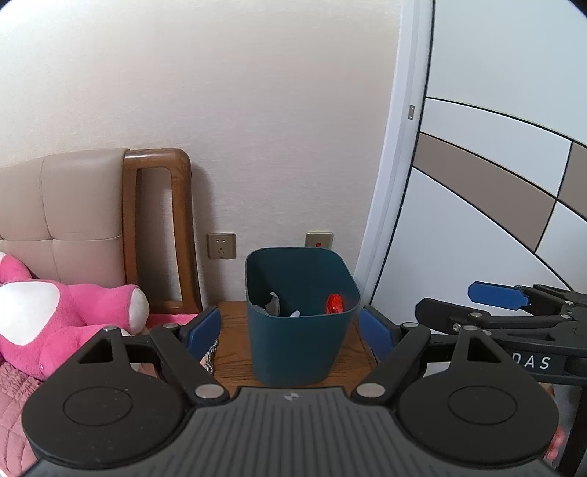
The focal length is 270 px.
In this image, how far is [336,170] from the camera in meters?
0.694

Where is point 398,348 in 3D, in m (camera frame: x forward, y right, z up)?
(0.079, 0.034, -0.033)

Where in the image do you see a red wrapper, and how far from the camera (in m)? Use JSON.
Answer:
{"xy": [335, 303], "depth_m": 0.604}

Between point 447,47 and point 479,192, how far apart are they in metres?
0.325

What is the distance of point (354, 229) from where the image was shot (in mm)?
807

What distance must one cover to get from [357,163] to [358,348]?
50.9 cm

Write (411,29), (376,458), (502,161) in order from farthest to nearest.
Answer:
(411,29) > (502,161) > (376,458)

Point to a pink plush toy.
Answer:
(55, 316)

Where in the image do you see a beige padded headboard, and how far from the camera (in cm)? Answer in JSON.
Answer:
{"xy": [73, 206], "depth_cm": 51.6}

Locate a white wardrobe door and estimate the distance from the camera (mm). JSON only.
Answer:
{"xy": [495, 220], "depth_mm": 376}

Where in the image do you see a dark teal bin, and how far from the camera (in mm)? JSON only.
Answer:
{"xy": [301, 330], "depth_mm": 476}

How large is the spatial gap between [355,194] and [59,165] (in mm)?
795

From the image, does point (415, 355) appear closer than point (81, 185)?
Yes

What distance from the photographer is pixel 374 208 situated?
75.8 cm

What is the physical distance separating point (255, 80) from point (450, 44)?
1.454ft

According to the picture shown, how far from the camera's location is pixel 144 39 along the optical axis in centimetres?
42.8

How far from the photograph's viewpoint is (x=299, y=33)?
48.9 centimetres

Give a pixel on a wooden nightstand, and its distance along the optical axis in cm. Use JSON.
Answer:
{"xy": [235, 352], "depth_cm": 68.5}

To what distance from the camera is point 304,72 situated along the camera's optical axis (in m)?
0.544

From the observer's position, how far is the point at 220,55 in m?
0.493

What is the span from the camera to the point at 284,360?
1.746ft

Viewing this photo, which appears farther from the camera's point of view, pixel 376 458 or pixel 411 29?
pixel 411 29

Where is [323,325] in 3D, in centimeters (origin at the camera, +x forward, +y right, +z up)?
(48.2, 5.9, -14.6)
